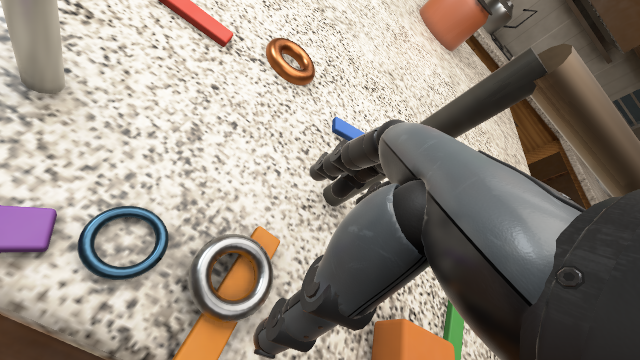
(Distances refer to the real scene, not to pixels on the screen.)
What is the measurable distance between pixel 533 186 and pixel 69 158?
304 millimetres

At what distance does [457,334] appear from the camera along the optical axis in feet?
1.312

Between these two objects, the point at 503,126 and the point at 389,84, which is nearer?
the point at 389,84

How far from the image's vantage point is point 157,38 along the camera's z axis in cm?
32.9

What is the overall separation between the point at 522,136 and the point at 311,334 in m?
3.198

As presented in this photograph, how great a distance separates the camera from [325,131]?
44.3cm

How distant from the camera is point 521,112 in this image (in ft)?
8.106

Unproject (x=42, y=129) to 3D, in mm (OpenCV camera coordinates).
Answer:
(-226, -41, 224)

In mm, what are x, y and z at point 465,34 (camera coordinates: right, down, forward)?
(597, -597, 1129)

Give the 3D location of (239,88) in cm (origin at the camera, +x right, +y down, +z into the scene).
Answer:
(-10.9, -12.4, 37.2)

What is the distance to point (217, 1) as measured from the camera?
16.68 inches

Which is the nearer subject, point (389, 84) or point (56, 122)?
point (56, 122)

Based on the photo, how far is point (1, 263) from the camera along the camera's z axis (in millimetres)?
181

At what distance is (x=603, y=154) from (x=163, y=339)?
1.244 ft

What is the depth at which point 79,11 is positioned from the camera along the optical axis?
0.938 feet

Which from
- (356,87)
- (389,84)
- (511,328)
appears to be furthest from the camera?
(389,84)

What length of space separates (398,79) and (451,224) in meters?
0.728

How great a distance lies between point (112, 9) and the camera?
310 mm

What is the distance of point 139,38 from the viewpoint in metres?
0.314

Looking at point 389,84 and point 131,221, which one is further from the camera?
point 389,84

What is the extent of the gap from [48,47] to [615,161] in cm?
44.9

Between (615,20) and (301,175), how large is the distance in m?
2.979

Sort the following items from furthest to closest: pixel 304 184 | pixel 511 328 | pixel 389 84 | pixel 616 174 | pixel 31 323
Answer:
pixel 389 84 → pixel 304 184 → pixel 616 174 → pixel 31 323 → pixel 511 328
